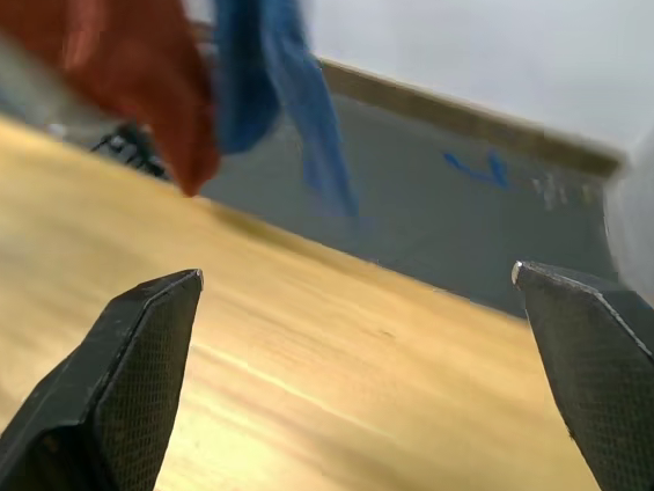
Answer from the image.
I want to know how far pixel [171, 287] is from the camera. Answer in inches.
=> 3.4
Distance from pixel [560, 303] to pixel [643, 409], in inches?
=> 1.0
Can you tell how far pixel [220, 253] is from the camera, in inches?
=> 12.3
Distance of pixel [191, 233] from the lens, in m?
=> 0.324
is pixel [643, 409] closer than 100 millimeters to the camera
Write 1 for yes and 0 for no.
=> 1
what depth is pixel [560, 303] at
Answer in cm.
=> 8.6
